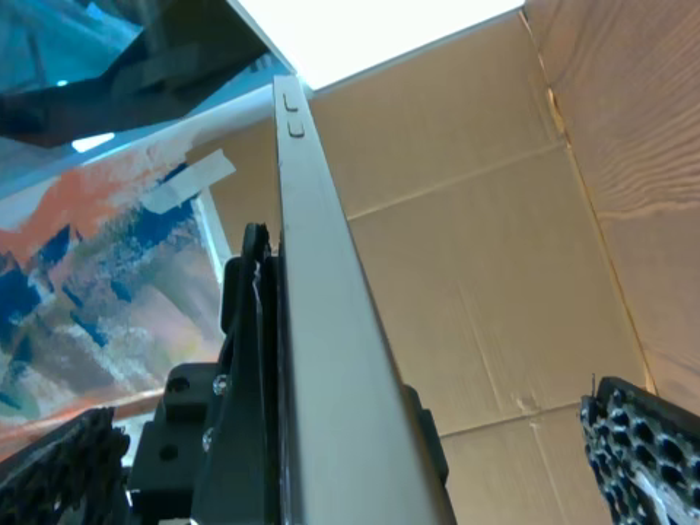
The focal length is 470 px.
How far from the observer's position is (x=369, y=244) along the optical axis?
798mm

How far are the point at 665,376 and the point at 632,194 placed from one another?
26.5 centimetres

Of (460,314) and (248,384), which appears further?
(460,314)

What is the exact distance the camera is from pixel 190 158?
86.9 cm

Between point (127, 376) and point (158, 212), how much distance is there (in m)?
0.330

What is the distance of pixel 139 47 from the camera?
0.832m

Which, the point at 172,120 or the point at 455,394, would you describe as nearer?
the point at 455,394

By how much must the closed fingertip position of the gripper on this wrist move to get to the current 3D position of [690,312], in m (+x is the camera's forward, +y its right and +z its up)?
(0.417, 0.366, -0.019)

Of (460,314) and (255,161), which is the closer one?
(460,314)

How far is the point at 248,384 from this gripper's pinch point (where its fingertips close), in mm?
45

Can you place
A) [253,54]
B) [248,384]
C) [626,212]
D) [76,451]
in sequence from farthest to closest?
[253,54] → [626,212] → [248,384] → [76,451]

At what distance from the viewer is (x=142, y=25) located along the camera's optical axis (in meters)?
0.815

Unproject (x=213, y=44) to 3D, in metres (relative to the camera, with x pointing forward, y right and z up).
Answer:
(0.821, -0.241, 0.384)

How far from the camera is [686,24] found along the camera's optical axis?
36.2 centimetres

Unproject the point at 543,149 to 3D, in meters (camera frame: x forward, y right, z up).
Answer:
(0.734, 0.297, 0.174)

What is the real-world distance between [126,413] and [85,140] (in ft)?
1.775

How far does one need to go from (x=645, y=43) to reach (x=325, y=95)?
0.497 metres

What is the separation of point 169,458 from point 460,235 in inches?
26.09

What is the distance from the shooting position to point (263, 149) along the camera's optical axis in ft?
2.737

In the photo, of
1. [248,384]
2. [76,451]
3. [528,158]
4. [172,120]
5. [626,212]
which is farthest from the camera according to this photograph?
[172,120]

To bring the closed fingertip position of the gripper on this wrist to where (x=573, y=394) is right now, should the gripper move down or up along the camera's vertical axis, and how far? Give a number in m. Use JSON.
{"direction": "down", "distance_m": 0.168}

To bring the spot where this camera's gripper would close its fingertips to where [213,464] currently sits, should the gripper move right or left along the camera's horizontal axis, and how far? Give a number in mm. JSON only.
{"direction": "left", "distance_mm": 33}

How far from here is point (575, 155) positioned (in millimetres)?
714

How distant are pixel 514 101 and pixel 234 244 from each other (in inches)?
20.76

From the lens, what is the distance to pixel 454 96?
2.494ft

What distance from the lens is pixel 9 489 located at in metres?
0.066

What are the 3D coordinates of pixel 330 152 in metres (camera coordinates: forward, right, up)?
(0.809, -0.034, 0.188)
